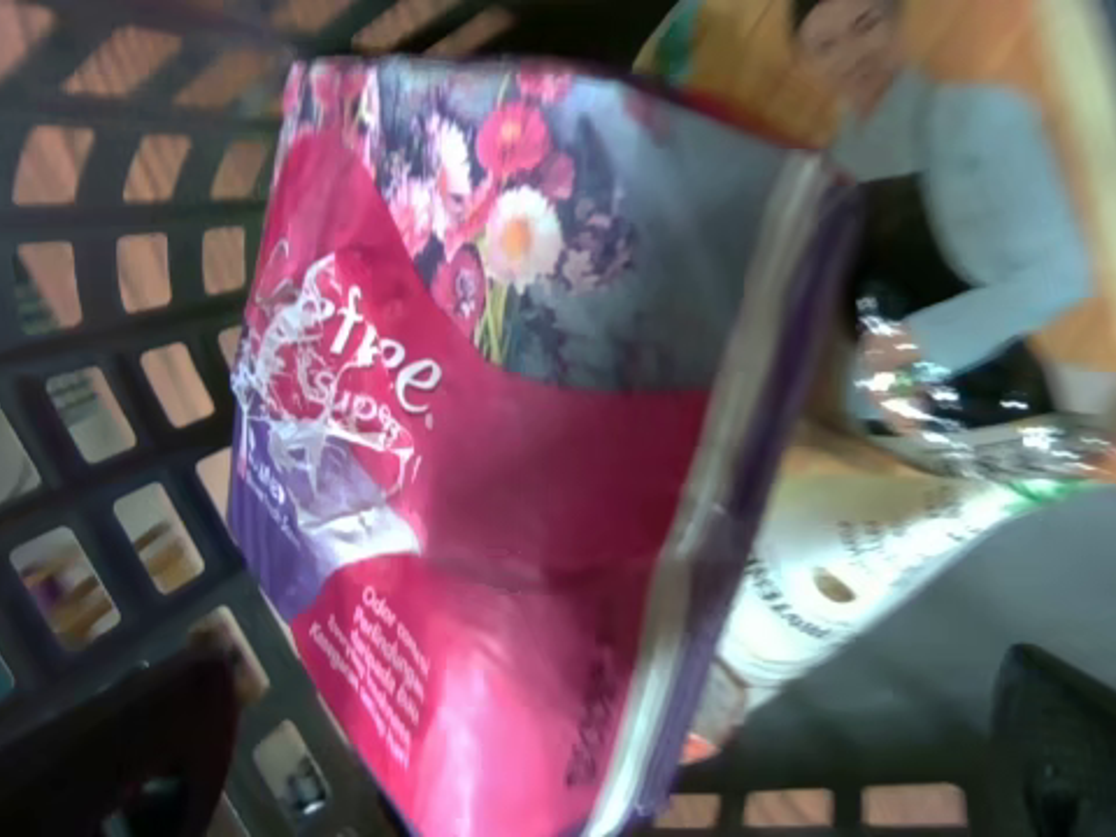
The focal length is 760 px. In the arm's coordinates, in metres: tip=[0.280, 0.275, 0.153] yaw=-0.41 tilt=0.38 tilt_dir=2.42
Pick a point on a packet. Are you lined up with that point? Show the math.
Packet: pixel (556, 254)
Spot straight below the gripper: (622, 634)
Offset right in the picture: about -0.010 m
Offset up in the picture: about 0.051 m
Picture right, in the arm's axes = (cos(yaw), sin(yaw)) = (cos(-0.41), sin(-0.41)) = (0.917, -0.399)
Picture up, in the arm's axes = (-sin(yaw), cos(yaw)) = (0.399, 0.917)
Move = offset right * picture right + offset up * picture up = -0.010 * (0.917, -0.399) + 0.051 * (0.399, 0.917) = (0.011, 0.051) m
Goal = tip + move = (0.280, 0.275) + (0.011, 0.051) = (0.291, 0.326) m
Length of the move = sqrt(0.011^2 + 0.051^2) = 0.052 m
Lined up (within 0.02 m)? 0.052 >= 0.02, so no
